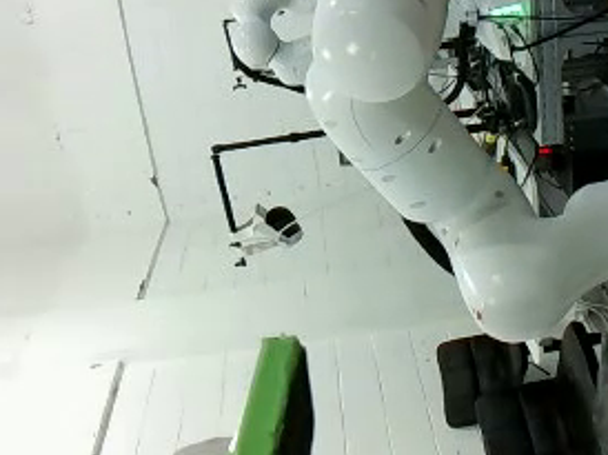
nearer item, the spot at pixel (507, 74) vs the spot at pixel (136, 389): spot at pixel (507, 74)
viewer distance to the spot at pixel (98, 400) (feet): 10.7
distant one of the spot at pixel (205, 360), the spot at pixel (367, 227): spot at pixel (367, 227)
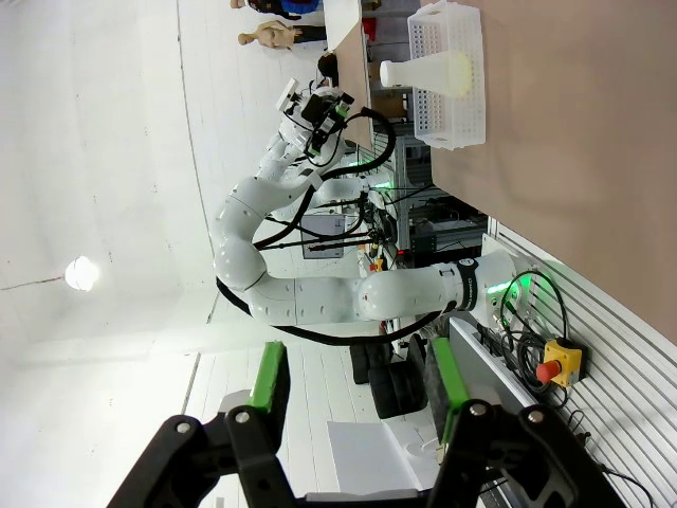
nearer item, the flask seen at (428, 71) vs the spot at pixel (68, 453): flask seen at (428, 71)
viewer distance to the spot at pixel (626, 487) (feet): 1.5
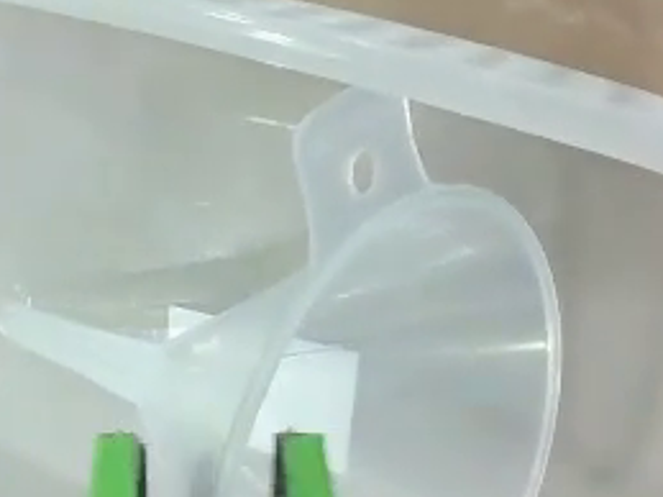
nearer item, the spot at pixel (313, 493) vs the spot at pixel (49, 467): spot at pixel (313, 493)
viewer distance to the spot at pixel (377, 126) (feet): 0.6
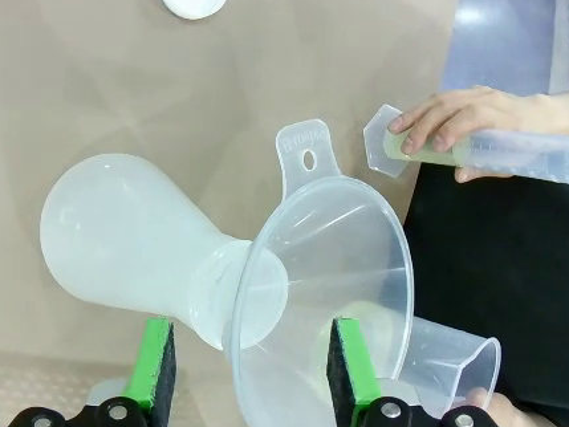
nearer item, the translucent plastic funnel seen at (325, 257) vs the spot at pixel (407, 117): translucent plastic funnel seen at (325, 257)
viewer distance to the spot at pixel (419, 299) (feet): 1.8
